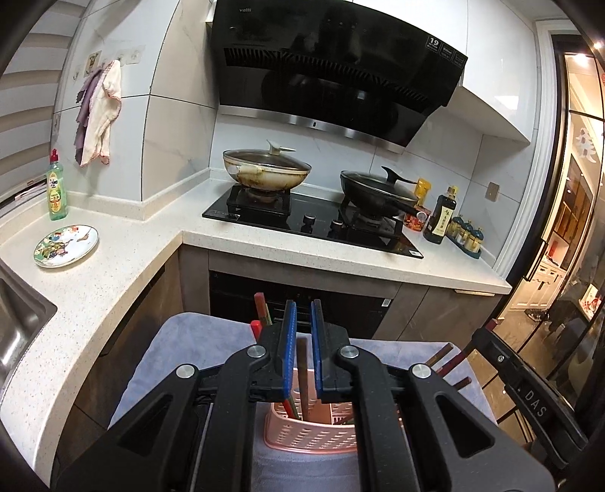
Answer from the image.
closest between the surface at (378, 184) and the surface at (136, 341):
the surface at (136, 341)
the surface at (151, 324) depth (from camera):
45.8 cm
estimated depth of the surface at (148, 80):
38.2 cm
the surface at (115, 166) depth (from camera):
47.7 cm
